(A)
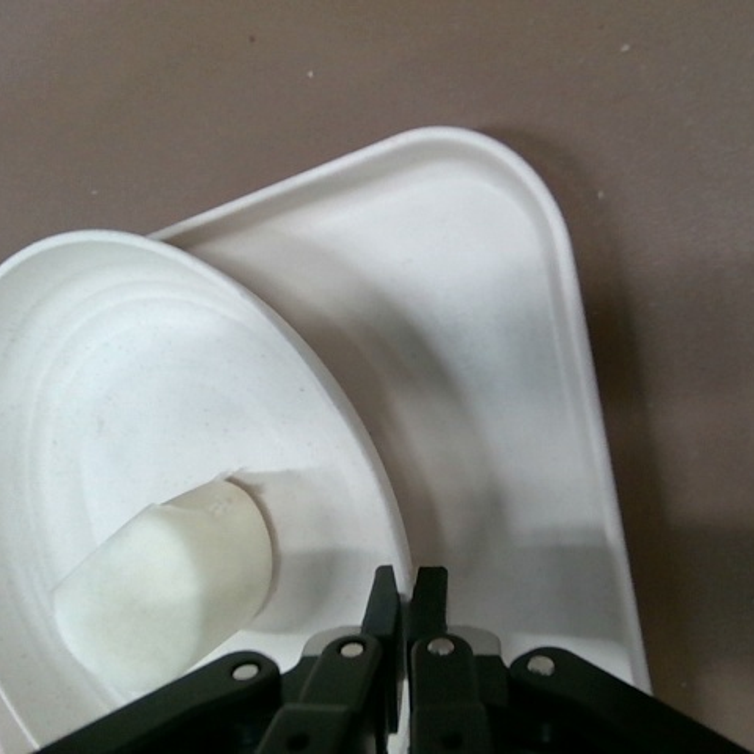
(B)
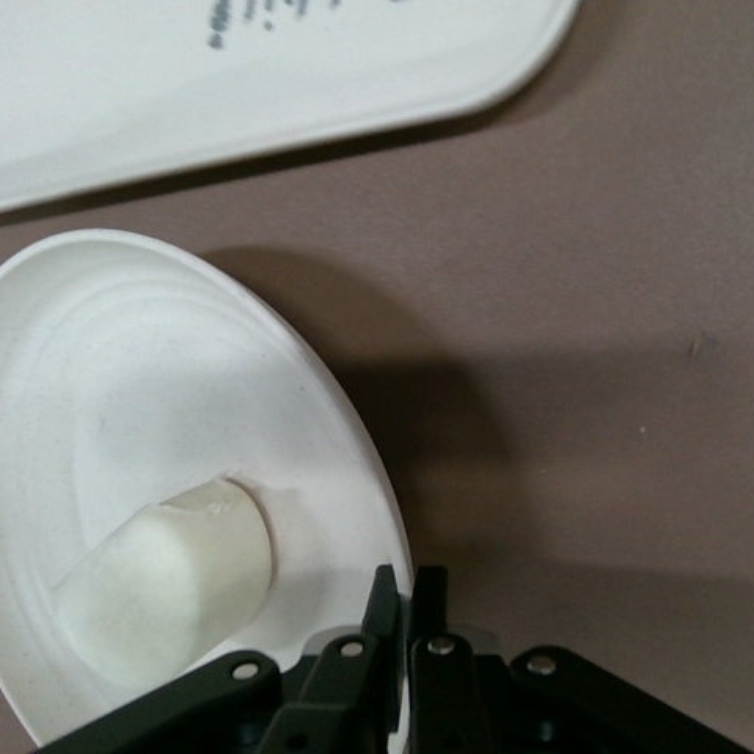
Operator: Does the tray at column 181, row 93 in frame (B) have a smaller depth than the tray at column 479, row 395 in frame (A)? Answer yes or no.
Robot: no
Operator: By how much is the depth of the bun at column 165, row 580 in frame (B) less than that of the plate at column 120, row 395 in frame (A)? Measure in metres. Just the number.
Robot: 0.041
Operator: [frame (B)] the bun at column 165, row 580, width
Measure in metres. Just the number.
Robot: 0.041
